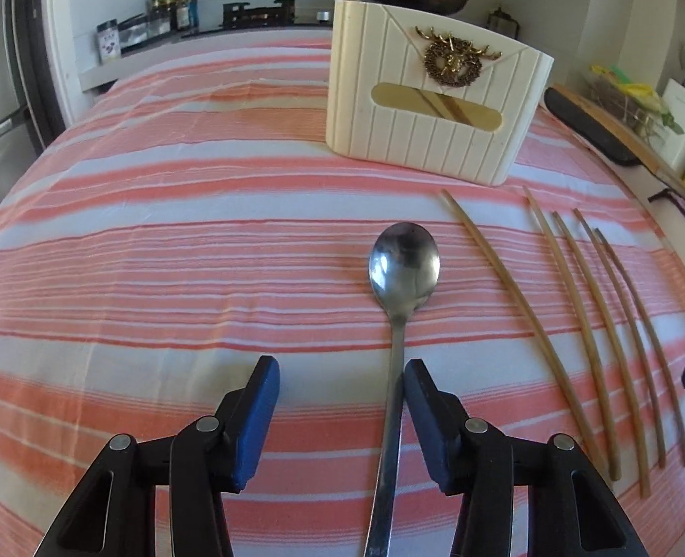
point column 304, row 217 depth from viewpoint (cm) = 17.7
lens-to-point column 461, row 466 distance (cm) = 6.1
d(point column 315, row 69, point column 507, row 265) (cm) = 40.8
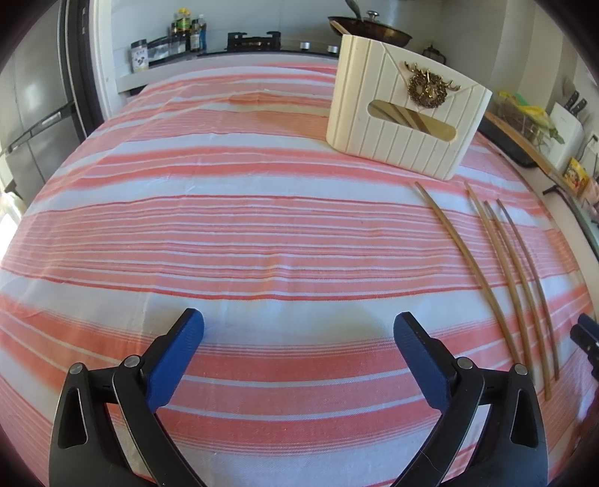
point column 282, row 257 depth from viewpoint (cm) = 13.7
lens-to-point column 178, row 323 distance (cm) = 8.9
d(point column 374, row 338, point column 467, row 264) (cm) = 10.7
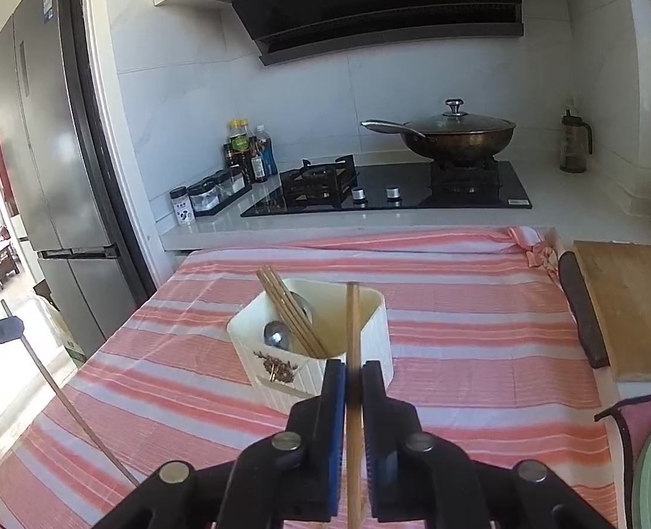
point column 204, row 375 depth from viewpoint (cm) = 51.9
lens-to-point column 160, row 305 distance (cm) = 74.4
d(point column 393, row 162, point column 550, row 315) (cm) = 86.6
